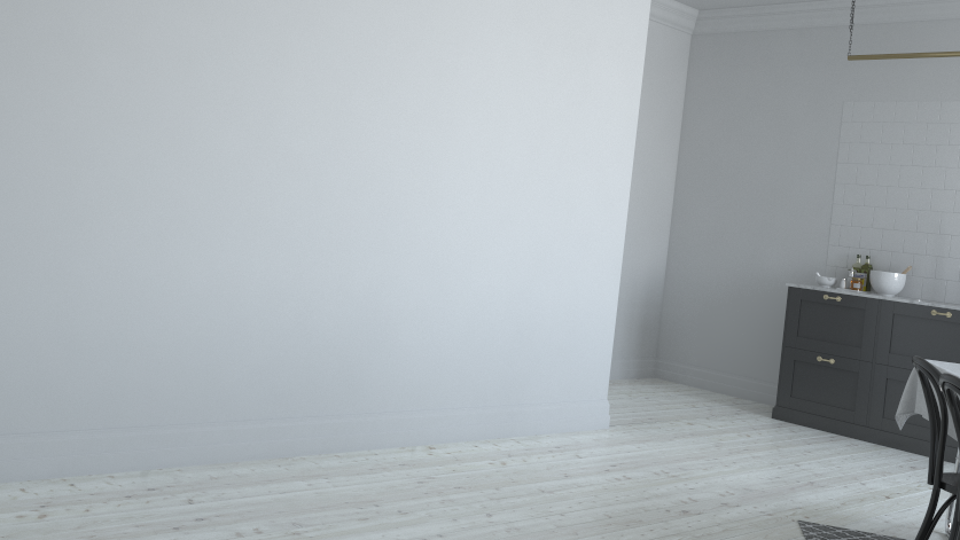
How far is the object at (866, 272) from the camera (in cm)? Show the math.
Edge pixels: (866, 254), (864, 290)
Physical size ≈ 28.3 cm
Size in pixels = √((866 − 864)² + (290 − 254)²) = 36 px
Focal length ≈ 1020 px
Depth = focal length × physical size ÷ size in pixels = 1020 × 28.3 ÷ 36 = 801.8 cm
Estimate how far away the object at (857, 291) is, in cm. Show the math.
Edge pixels: (836, 288), (877, 294)
Physical size ≈ 32.6 cm
Size in pixels = √((877 − 836)² + (294 − 288)²) = 41 px
Depth = focal length × physical size ÷ size in pixels = 1020 × 32.6 ÷ 41 = 811.0 cm
